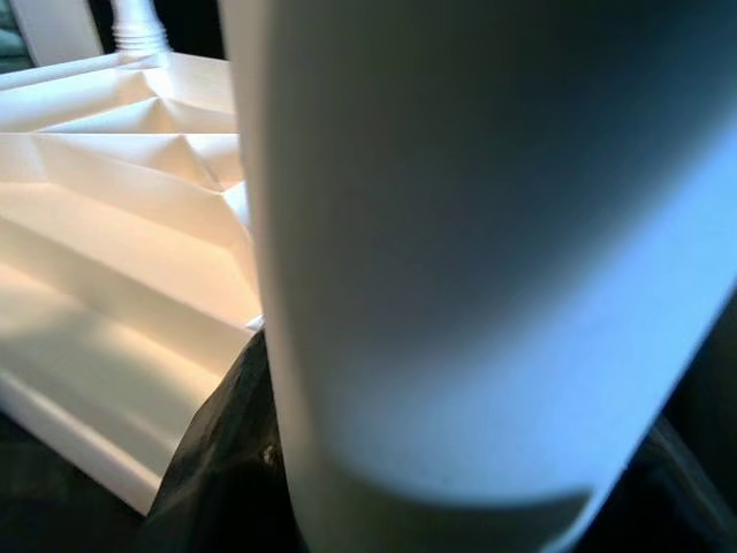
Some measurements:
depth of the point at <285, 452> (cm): 6.1
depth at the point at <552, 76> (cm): 4.0
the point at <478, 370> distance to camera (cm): 5.2
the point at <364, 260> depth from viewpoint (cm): 5.0
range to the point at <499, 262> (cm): 4.7
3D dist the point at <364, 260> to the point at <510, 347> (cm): 1.9
